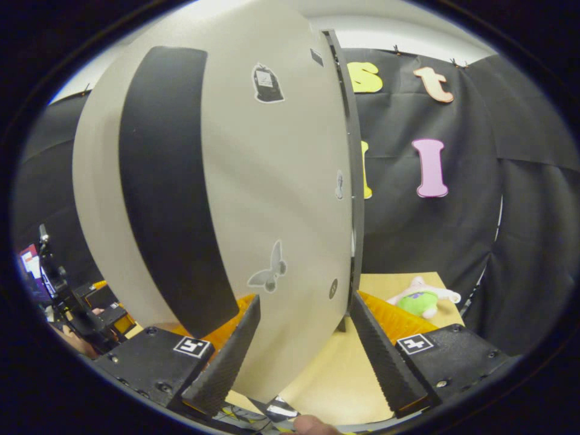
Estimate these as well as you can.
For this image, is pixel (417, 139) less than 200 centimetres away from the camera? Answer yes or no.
yes
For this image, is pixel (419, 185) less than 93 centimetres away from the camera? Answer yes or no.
yes
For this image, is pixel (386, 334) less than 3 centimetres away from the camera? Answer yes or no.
no
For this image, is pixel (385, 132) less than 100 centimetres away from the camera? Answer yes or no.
yes
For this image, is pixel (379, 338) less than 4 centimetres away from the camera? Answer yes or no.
no
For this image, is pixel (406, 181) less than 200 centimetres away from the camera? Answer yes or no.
yes
